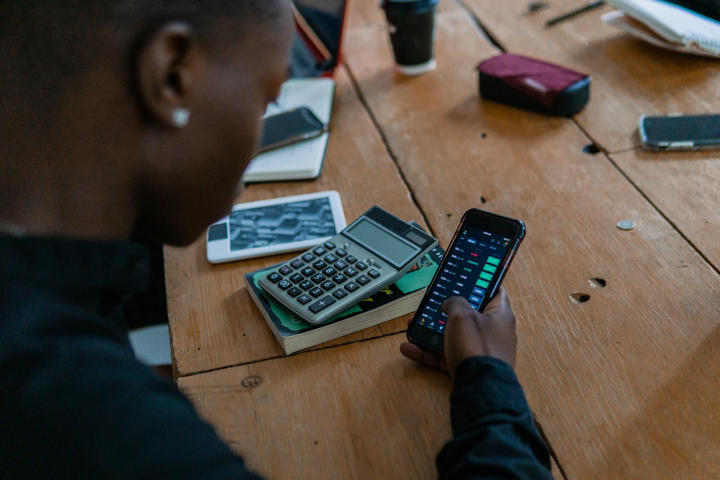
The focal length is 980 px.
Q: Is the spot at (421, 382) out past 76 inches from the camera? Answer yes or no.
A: no
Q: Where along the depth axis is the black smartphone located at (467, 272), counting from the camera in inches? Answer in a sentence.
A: I'd estimate 38.0 inches.
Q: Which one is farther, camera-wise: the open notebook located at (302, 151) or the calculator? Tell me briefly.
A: Probably the open notebook.
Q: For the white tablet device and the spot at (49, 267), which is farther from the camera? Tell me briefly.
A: Farther: the white tablet device
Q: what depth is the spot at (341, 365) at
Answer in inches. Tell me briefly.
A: 37.1 inches from the camera.
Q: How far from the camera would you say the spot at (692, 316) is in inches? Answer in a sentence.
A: That's 37.2 inches.
